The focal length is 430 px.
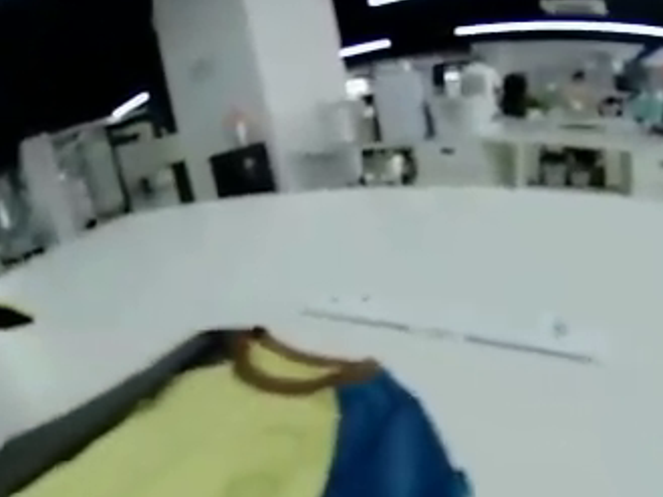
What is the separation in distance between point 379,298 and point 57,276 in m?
0.940

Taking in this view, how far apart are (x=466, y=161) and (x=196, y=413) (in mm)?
2171

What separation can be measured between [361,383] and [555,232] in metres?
0.436

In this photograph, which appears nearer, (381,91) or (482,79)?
(381,91)

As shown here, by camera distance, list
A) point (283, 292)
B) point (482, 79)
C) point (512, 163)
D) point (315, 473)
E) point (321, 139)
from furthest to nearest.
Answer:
1. point (482, 79)
2. point (321, 139)
3. point (512, 163)
4. point (283, 292)
5. point (315, 473)

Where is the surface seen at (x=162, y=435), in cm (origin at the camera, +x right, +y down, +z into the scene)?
(-12.7, 13.3, 27.1)

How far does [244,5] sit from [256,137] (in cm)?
98.0

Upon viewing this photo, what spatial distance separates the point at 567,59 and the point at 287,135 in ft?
16.936

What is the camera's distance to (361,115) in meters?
2.642

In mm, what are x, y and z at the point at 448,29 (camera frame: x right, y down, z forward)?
(1755, -3508, 5790)

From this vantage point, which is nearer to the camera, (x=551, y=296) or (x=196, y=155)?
(x=551, y=296)

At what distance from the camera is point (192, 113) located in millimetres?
3073

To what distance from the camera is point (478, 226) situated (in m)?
0.648

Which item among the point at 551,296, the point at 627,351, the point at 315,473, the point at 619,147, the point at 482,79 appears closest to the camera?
the point at 315,473

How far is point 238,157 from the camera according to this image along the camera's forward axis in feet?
8.756

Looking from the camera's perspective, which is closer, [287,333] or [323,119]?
[287,333]

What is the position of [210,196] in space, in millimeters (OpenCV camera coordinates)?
(-946, -438, 3246)

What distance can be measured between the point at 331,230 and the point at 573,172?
442.4 centimetres

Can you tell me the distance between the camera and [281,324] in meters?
0.434

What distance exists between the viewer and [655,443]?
185 mm

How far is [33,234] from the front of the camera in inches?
189.90

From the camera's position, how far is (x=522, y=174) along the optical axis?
2998 mm

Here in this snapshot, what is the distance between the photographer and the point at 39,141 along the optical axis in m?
4.837
